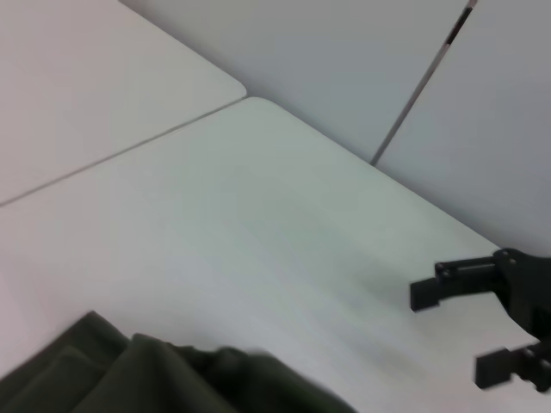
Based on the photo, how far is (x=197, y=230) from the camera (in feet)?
1.443

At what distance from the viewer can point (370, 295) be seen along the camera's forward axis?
1.508 feet

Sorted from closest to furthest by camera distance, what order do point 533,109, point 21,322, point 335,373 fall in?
point 21,322 → point 335,373 → point 533,109

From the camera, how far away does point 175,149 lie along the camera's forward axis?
51.2 centimetres

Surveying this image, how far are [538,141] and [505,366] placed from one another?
13.10 inches

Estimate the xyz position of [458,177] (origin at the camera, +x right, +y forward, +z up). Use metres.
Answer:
(0.216, 0.606, 0.037)

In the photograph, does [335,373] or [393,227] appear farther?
[393,227]

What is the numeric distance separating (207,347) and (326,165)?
0.988 feet

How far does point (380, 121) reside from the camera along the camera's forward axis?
62.1 centimetres

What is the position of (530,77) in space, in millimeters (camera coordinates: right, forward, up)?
(260, 529, 133)

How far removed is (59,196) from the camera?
0.411 meters

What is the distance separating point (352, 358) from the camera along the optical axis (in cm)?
39.9

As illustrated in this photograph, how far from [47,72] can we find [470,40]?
42.8cm

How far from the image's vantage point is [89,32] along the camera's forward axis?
62.1 centimetres

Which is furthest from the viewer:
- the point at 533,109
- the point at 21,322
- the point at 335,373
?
the point at 533,109

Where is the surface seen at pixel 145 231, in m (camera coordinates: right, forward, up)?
(-0.098, 0.416, -0.018)

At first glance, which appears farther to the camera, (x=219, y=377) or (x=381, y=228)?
(x=381, y=228)

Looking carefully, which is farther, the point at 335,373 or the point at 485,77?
the point at 485,77

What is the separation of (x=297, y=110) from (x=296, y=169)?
0.408 feet

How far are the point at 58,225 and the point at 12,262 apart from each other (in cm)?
4.7

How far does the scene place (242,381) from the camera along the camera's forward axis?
33.3cm

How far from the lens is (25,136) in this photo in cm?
44.7

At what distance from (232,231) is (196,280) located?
7.0 centimetres
